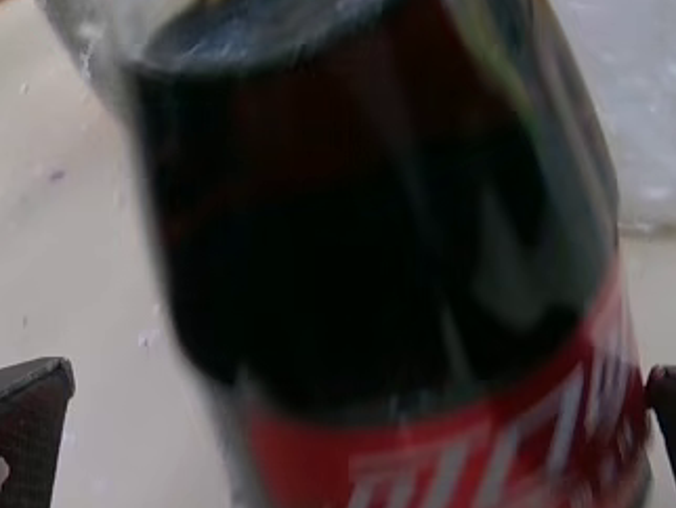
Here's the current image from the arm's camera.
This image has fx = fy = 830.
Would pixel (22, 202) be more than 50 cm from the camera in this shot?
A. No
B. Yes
A

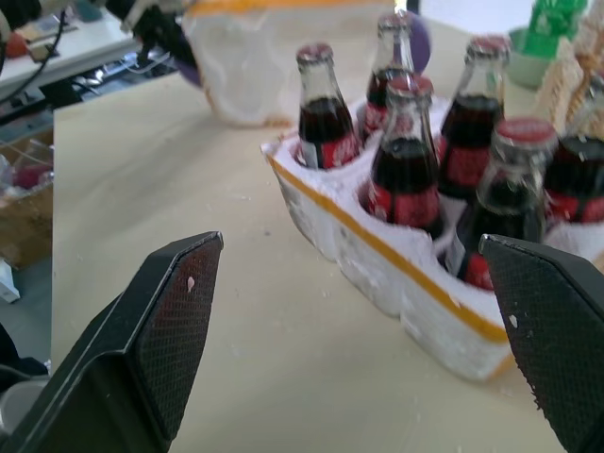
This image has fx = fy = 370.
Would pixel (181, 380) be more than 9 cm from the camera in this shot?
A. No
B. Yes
A

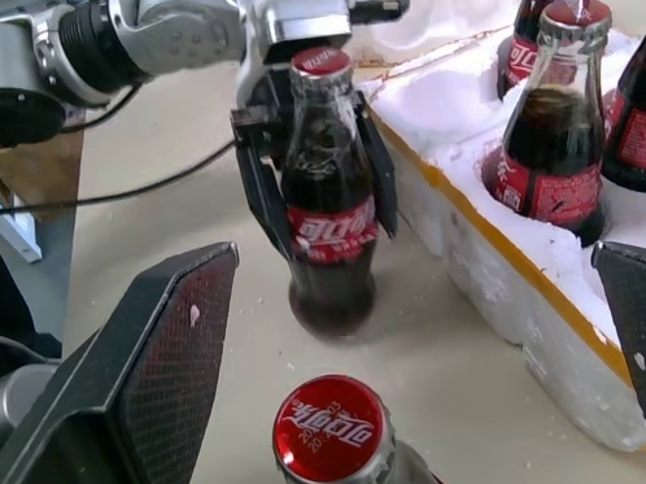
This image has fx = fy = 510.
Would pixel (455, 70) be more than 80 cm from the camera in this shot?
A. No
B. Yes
A

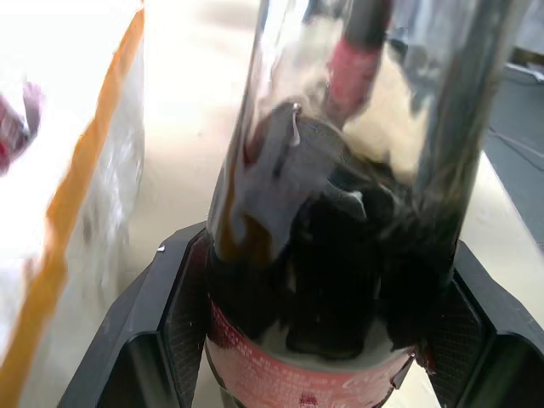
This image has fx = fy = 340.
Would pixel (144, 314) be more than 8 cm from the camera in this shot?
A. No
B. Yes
A

